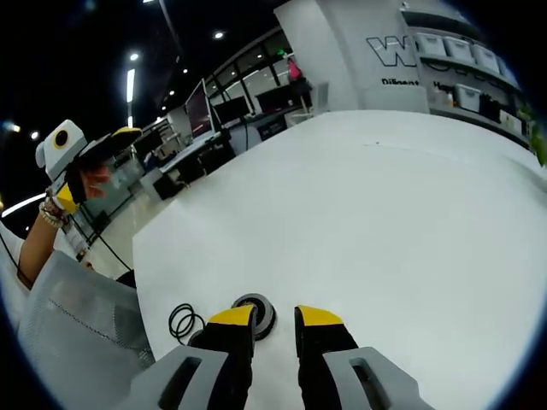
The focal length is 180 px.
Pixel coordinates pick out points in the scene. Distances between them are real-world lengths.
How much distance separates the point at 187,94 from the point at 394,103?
5.21m

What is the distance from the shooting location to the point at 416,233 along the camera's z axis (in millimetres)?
161

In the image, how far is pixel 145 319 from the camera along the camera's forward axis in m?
0.18

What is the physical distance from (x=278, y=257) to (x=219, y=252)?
9.3cm

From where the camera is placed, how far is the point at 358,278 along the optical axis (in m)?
0.15

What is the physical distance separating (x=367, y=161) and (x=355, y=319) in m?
0.31

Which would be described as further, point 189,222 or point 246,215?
point 189,222

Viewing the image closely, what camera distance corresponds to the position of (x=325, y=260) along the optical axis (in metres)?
0.18

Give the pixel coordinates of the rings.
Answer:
(181, 321)

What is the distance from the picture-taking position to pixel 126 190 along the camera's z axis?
3.73m

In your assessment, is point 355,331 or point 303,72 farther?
point 303,72

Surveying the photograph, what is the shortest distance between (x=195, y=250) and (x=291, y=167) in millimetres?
270

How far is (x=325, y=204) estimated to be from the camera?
0.845 feet

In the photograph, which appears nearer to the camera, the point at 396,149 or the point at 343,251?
the point at 343,251

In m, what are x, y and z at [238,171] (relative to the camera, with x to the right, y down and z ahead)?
(-0.110, -0.133, 0.510)

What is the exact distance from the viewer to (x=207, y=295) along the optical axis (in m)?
0.19

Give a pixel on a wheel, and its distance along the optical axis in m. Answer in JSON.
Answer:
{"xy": [261, 308], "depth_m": 0.140}

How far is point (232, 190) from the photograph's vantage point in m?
0.41

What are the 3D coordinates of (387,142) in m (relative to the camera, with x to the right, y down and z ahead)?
(0.289, -0.193, 0.374)
